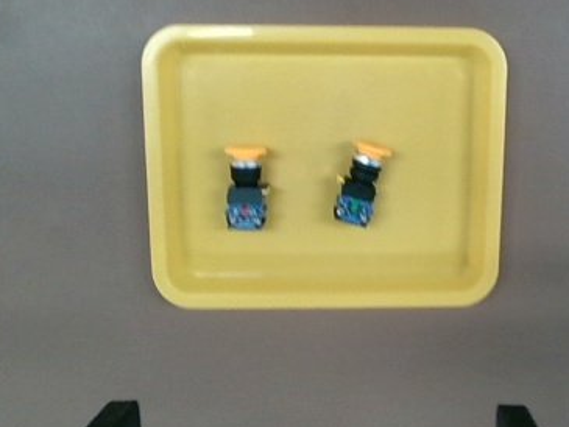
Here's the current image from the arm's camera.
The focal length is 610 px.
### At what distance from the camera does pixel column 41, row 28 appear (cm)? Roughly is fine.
approx. 59 centimetres

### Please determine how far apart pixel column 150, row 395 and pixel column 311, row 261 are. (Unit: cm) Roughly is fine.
approx. 22 centimetres

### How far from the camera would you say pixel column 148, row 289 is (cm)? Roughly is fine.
approx. 63 centimetres

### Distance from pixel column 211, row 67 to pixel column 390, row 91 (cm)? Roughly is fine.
approx. 17 centimetres

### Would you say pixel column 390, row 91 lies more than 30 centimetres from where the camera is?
yes

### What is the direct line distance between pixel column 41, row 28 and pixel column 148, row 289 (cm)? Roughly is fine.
approx. 27 centimetres

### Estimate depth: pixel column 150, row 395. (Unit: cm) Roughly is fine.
approx. 65 centimetres

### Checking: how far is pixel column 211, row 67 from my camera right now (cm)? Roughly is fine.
approx. 58 centimetres

